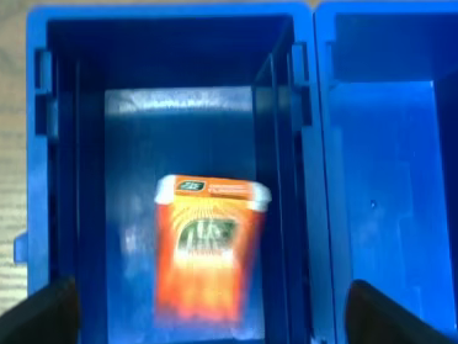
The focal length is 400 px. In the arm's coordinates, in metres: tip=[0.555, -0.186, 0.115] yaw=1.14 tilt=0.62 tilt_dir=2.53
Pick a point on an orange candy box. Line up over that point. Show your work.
Orange candy box: at (207, 257)
Going straight down, the gripper lands at: (194, 267)
Error right in the picture ≈ 0.006 m
Error up in the picture ≈ 0.005 m
Picture right, in the arm's axes = (cos(yaw), sin(yaw)) = (cos(1.14), sin(1.14)) = (0.418, 0.909)
Picture up, in the arm's axes = (-sin(yaw), cos(yaw)) = (-0.909, 0.418)
Move = error right × picture right + error up × picture up = 0.006 × (0.418, 0.909) + 0.005 × (-0.909, 0.418) = (-0.002, 0.008) m
Goal = tip + move = (0.555, -0.186) + (-0.002, 0.008) = (0.553, -0.178) m
Length of the move = √((-0.002)² + 0.008²) = 0.008 m
Lined up to begin with (within 0.02 m)? 0.008 < 0.02, so yes
